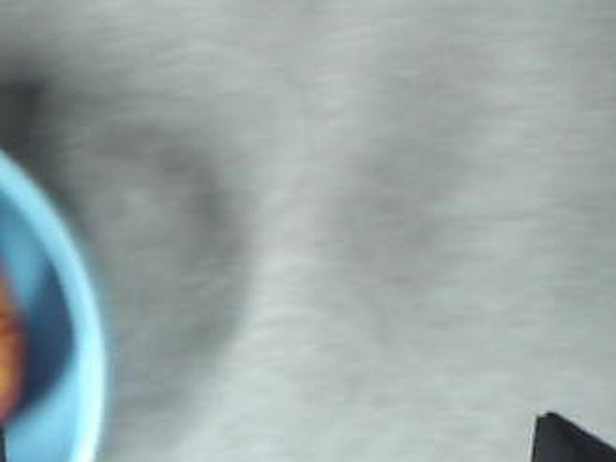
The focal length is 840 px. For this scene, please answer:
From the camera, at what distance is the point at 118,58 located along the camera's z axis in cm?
23.0

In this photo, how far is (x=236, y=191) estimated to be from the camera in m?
0.227

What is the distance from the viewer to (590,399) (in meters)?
0.219

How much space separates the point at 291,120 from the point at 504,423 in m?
0.097

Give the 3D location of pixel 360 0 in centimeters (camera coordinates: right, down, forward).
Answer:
(1.4, -6.1, 22.6)

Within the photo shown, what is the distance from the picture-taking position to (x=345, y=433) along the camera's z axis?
0.730 ft

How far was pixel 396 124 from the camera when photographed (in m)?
0.225

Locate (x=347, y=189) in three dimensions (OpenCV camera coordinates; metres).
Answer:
(0.010, -0.011, 0.225)

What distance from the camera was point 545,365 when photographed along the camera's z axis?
8.65 inches

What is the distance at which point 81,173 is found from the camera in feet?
0.755

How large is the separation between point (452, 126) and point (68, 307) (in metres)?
0.113

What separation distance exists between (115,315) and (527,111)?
122 mm

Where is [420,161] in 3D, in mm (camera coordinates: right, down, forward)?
(29, -18, 224)

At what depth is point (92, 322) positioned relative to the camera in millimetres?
173

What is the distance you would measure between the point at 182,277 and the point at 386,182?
0.060 meters

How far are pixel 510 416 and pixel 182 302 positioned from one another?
0.091 metres

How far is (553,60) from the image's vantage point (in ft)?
0.729

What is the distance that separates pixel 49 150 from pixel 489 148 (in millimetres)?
119
